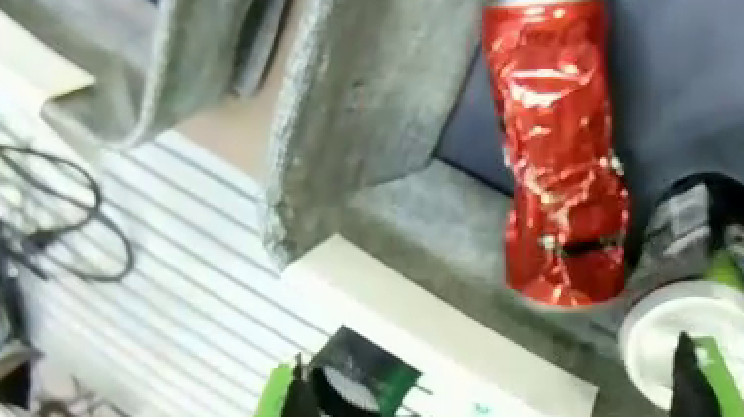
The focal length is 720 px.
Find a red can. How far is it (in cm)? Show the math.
Position in the image: (542, 36)
Endpoints: (504, 154), (612, 143)
Apparent size = sqrt((612 - 504)^2 + (154 - 143)^2) = 109 px
True size ≈ 4.2 cm
Depth = focal length * true size / apparent size = 720 * 4.2 / 109 = 27.7 cm
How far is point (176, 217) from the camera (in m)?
0.61
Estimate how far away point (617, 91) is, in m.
0.30
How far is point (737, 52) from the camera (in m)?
0.27
